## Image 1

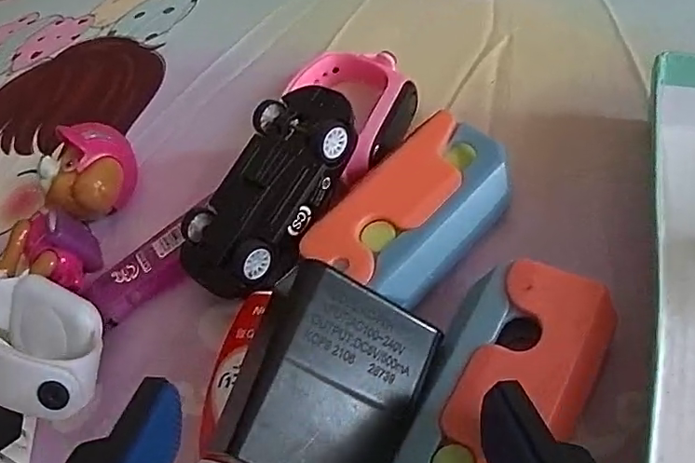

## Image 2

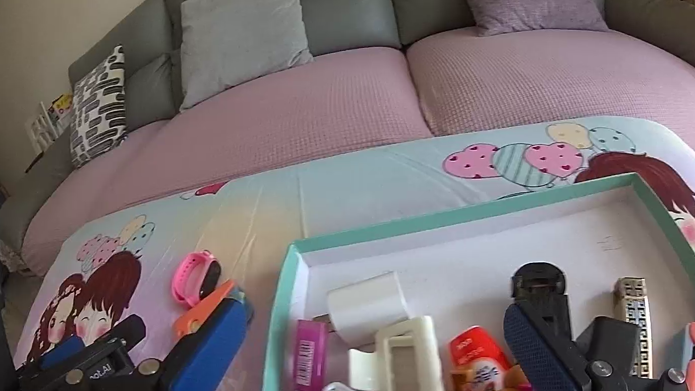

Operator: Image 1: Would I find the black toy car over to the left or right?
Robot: Left.
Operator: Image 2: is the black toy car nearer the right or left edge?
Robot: Right.
